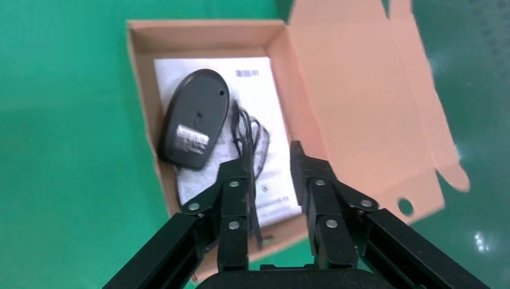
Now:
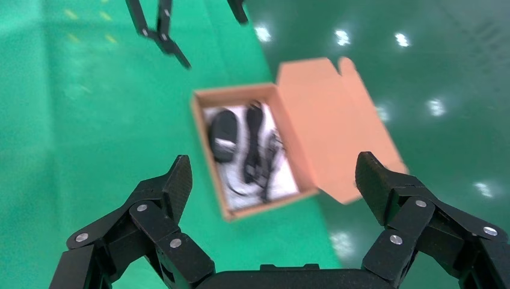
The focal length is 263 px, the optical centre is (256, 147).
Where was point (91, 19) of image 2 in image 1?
out of view
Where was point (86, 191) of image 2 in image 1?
out of view
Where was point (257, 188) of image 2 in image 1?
hidden
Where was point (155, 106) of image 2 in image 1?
[47, 44]
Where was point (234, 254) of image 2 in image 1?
out of view
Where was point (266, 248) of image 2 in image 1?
out of view
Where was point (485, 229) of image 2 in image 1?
on the gripper
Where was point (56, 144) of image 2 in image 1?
out of view
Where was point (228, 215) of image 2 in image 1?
hidden
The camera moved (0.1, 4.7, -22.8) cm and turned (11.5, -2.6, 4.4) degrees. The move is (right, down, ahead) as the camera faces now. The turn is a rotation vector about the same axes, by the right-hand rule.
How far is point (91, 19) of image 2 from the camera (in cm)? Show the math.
Same point in image 1: out of view, so can't triangulate
Depth by eye ≈ 51.8 cm
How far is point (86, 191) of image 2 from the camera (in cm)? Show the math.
Same point in image 1: out of view, so can't triangulate
Depth by eye ≈ 40.1 cm
